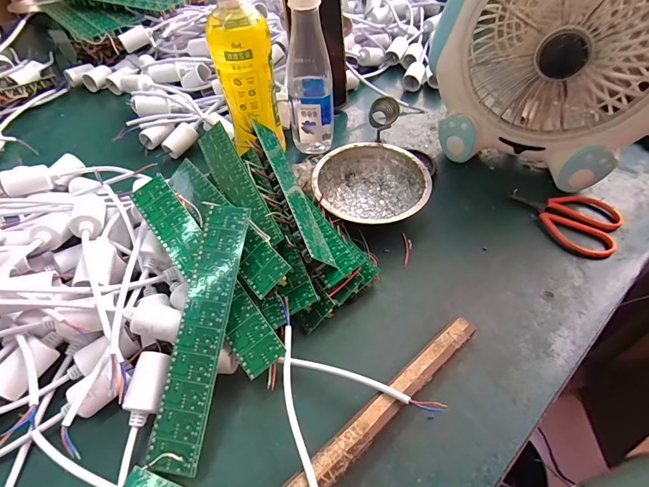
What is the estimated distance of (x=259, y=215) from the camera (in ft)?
1.161

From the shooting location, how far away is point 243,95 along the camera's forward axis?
16.08 inches

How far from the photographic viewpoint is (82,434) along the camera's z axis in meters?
0.286

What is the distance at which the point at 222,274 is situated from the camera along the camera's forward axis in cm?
30.0

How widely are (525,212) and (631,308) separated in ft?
2.202

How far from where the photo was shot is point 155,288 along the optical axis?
34.6 cm

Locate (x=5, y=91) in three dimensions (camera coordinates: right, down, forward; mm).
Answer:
(-493, -235, 566)

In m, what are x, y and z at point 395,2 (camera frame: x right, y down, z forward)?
(0.135, -0.457, 0.696)

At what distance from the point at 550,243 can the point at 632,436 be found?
0.856 meters

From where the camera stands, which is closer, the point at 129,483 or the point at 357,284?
the point at 129,483

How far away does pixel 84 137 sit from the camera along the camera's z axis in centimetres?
56.3

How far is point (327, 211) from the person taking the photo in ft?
1.249

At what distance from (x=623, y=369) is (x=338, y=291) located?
0.951m

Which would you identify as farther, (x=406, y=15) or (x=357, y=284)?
(x=406, y=15)

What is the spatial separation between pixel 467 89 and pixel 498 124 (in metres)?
0.054

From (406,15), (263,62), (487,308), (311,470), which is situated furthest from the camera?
(406,15)

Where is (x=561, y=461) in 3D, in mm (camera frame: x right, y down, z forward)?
(604, 556, 936)

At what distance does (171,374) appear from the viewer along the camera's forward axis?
28.1cm

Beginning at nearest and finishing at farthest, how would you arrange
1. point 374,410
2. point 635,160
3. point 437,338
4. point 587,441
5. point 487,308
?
point 374,410 → point 437,338 → point 487,308 → point 635,160 → point 587,441

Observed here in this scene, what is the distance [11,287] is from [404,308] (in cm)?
33.0

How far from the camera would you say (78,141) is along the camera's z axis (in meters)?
0.553

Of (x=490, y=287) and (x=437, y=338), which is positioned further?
(x=490, y=287)

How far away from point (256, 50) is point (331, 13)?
170mm
